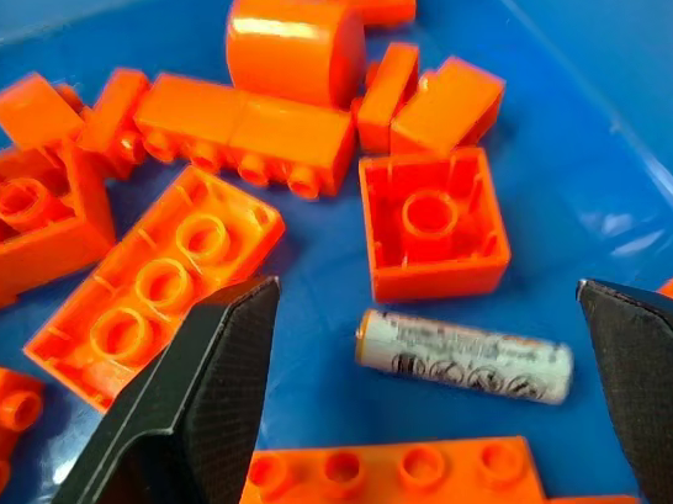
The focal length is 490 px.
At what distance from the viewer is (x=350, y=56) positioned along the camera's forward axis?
137 mm

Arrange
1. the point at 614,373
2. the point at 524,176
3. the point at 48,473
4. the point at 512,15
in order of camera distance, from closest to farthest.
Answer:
the point at 614,373 → the point at 48,473 → the point at 524,176 → the point at 512,15

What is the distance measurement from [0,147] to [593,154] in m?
0.181

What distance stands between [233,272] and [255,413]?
1.81 inches

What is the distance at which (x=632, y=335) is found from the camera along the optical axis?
0.079m

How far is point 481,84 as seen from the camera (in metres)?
0.134

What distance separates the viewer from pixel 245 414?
77 millimetres

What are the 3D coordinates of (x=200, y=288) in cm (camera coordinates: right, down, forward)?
(-3.4, 0.9, 12.2)

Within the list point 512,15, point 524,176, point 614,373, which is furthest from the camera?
point 512,15

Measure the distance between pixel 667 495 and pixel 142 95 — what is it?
0.506 feet

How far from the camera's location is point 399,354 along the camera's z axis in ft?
0.349

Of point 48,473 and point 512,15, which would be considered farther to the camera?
point 512,15

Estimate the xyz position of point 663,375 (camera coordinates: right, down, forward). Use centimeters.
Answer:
(4.9, 1.8, 7.0)

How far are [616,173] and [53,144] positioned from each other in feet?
0.502

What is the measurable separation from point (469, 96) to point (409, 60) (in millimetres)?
20

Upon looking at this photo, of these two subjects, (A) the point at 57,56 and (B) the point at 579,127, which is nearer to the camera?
(B) the point at 579,127

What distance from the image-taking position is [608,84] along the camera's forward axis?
139 millimetres

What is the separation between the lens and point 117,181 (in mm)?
145

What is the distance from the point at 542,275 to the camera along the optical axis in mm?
119

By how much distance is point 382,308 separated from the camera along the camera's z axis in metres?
0.120

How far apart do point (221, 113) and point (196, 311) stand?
0.245 feet

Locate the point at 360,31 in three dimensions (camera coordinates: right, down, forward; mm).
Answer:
(7, -63, 139)

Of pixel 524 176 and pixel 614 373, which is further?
pixel 524 176
